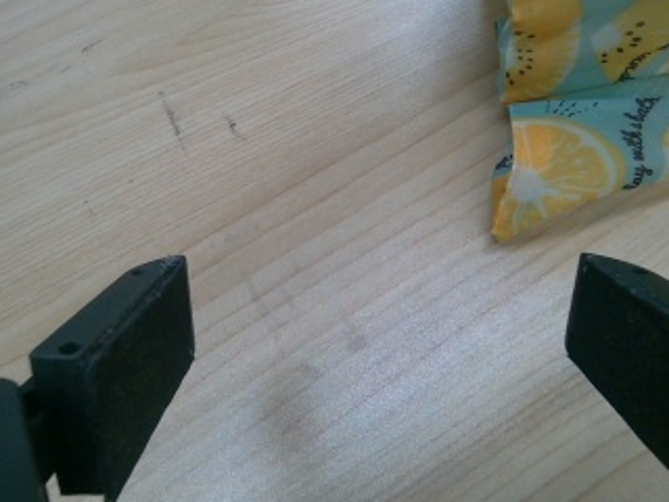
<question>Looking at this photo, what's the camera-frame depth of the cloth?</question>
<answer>approx. 130 mm</answer>
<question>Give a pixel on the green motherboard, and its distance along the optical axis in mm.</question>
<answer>I can't see the green motherboard here.</answer>
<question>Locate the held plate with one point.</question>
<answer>No held plate in view, so I can't say.</answer>
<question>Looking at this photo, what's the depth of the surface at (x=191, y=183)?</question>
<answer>approx. 171 mm</answer>
